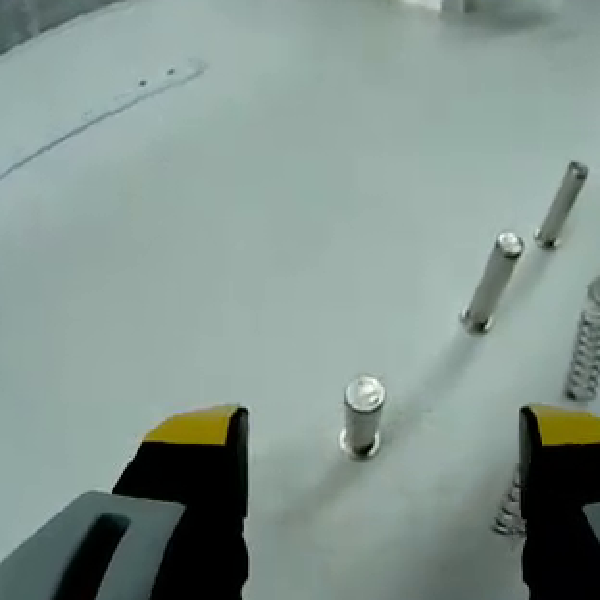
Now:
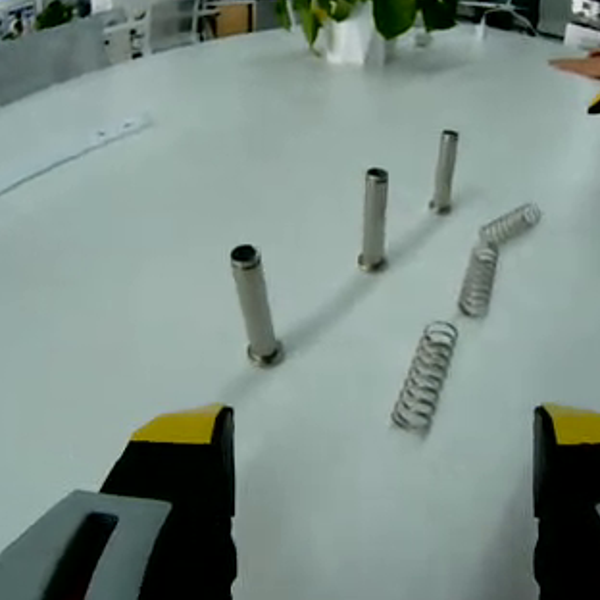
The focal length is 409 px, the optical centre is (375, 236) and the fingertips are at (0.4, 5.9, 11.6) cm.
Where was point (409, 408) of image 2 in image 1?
[508, 514]
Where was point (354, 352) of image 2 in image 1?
[455, 444]
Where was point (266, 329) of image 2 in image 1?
[363, 419]
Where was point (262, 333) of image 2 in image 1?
[359, 423]
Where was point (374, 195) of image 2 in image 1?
[498, 264]
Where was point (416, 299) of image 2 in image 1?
[519, 370]
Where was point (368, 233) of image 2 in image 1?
[481, 296]
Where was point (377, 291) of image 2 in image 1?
[480, 358]
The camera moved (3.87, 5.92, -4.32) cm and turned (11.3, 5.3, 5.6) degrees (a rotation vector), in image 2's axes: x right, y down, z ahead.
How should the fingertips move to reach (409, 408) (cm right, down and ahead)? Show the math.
In image 1: (508, 514)
Lens distortion: too large to triangulate
Depth by eye ≈ 15.5 cm
Right of the camera ≈ 1.4 cm
Down from the camera ≈ 7.0 cm
From the fingertips = (right, down, depth) − fingertips = (1.4, 7.0, 15.5) − (0.4, 5.9, 11.6) = (1.0, 1.1, 3.9) cm
Between the fingers? no
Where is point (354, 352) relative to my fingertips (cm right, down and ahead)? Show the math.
In image 1: (455, 444)
Lens distortion: too large to triangulate
Depth by eye ≈ 17.8 cm
Right of the camera ≈ -0.9 cm
Down from the camera ≈ 5.2 cm
From the fingertips = (right, down, depth) − fingertips = (-0.9, 5.2, 17.8) − (0.4, 5.9, 11.6) = (-1.3, -0.7, 6.2) cm
Between the fingers? no
